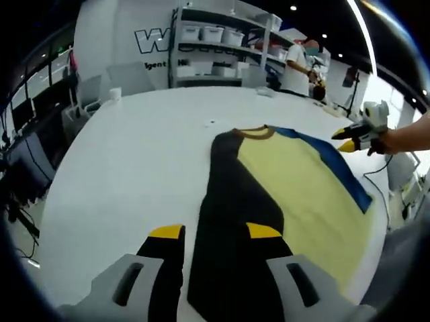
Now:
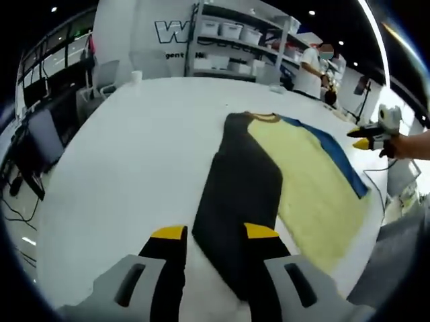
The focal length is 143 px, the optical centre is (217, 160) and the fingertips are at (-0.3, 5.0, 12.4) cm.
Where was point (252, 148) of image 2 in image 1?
[245, 181]
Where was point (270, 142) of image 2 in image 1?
[265, 167]
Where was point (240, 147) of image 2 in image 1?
[231, 183]
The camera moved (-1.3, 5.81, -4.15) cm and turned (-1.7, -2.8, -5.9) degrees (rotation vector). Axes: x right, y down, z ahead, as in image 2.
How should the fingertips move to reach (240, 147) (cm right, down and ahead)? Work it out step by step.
Match in image 1: (231, 183)
Lens distortion: small
Corrected for the turn = (231, 183) rotated by (1.7, 2.8, 5.9) degrees = (236, 180)
Shift in y = 180 - 147 = 33 px
Pixels from centre = 180 - 160 = 20 px
Depth = (focal length × move down - pixels from centre × move ahead) / shift = (143 × 5.81 - 20 × (-4.15)) / 33 = (830.83 - (-83)) / 33 = 913.83 / 33 = 27.7 cm
Right of the camera ≈ 4.5 cm
Down from the camera ≈ -2.7 cm
Offset = (right, down, depth) - fingertips = (4.5, -2.7, 27.7) - (-0.3, 5.0, 12.4) = (4.8, -7.7, 15.3) cm
Is that point where the fingertips would close? no
